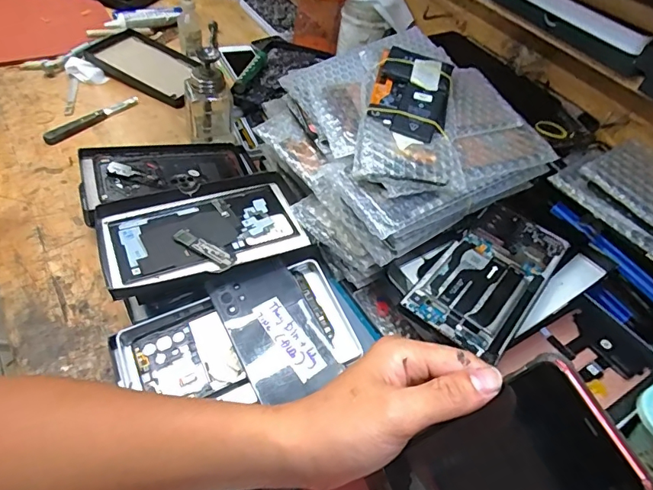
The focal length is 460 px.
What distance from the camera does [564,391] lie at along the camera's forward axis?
0.572 m

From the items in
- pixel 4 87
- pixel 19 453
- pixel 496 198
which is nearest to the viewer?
pixel 19 453

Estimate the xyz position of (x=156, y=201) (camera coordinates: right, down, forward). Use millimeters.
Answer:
(-163, -41, 432)

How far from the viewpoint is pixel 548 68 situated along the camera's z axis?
0.505 meters

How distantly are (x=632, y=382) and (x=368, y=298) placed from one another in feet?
0.715

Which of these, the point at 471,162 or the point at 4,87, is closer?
the point at 471,162

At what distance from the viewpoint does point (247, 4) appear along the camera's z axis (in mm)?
848

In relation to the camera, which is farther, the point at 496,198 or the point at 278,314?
the point at 496,198

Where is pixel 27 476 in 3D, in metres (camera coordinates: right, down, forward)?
(-0.179, 0.138, 0.263)

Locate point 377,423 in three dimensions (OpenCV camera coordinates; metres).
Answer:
(0.027, 0.095, 0.249)

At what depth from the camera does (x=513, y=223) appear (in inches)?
16.58

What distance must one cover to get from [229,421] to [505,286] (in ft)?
0.758

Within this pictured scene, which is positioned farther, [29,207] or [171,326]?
[29,207]

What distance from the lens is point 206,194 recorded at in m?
0.449

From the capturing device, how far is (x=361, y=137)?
1.225 feet

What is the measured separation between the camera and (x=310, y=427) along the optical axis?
0.864 feet

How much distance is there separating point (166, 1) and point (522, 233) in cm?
76.8

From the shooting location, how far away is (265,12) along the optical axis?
0.844 m

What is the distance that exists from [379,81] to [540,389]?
42.1 cm

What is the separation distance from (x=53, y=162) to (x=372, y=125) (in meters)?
0.378

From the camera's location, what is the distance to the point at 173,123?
1.954 feet

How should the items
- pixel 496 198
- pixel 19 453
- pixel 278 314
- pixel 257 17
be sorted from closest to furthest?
pixel 19 453, pixel 278 314, pixel 496 198, pixel 257 17

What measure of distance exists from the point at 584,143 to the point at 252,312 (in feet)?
1.174
